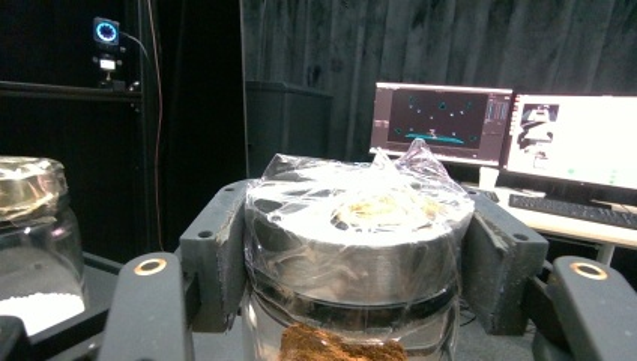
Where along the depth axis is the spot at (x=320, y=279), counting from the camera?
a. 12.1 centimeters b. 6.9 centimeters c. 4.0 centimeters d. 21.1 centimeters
b. 6.9 centimeters
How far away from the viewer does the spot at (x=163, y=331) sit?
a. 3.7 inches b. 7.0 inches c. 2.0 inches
c. 2.0 inches
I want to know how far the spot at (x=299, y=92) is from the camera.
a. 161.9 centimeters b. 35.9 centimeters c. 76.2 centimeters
a. 161.9 centimeters
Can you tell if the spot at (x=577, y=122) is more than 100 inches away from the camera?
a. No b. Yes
a. No
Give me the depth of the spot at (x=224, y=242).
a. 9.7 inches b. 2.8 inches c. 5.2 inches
b. 2.8 inches
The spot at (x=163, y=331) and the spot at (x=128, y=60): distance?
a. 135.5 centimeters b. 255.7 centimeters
a. 135.5 centimeters
